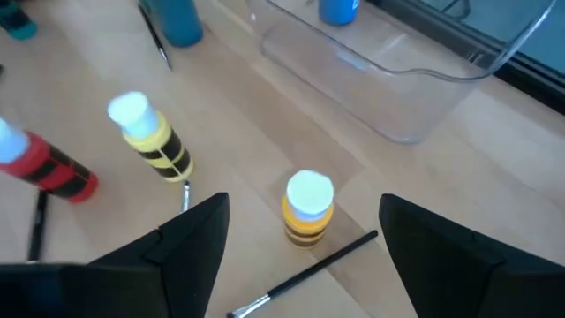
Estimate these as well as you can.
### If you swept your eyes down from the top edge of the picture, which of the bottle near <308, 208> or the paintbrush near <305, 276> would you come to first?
the bottle

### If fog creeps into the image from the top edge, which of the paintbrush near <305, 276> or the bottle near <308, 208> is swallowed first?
the bottle

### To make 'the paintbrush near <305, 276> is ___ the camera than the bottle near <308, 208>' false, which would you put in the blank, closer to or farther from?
closer to

